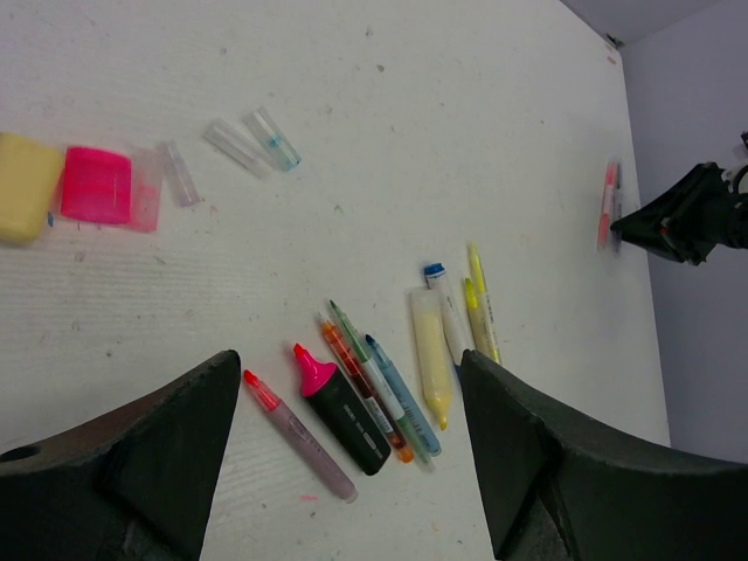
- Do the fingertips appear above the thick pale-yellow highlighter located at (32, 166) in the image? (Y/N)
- N
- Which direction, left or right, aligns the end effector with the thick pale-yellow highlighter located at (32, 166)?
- left
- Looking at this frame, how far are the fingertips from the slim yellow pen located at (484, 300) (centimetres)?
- approximately 25.4 centimetres
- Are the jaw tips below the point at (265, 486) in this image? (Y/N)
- N
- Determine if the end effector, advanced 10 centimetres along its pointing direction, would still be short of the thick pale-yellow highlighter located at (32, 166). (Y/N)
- N
